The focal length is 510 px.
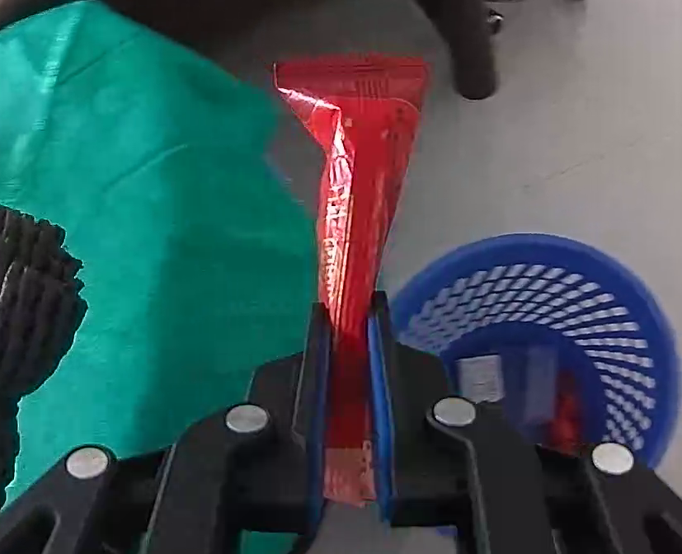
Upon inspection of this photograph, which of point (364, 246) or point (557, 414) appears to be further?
point (557, 414)

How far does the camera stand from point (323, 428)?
0.272ft

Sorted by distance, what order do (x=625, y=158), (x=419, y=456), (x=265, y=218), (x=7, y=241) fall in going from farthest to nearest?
(x=625, y=158), (x=265, y=218), (x=7, y=241), (x=419, y=456)

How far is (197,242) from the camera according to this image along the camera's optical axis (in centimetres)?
23.3

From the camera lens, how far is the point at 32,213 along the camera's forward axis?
0.268 metres

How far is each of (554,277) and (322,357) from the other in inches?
15.14

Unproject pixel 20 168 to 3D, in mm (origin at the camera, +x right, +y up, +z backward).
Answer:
(-220, 66, -292)

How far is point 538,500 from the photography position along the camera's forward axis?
62 mm

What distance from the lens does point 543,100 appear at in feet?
2.427

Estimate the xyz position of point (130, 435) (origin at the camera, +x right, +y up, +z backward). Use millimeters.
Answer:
(-87, -69, -193)

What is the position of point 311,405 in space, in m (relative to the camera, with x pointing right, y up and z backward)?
(-0.005, -0.022, -0.086)

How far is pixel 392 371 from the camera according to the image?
9.4 centimetres

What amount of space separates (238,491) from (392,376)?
0.036 metres

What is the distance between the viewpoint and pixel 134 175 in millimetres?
255

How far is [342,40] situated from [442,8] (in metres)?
0.294

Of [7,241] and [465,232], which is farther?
[465,232]

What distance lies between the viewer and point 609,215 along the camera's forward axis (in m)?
0.640

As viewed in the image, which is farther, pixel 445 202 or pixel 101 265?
pixel 445 202

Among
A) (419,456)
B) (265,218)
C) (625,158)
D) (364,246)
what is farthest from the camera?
(625,158)

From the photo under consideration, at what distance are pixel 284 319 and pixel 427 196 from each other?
52.7 cm

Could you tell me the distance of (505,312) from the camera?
51.7 cm

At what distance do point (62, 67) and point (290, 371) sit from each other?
366 millimetres

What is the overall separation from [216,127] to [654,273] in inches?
23.10
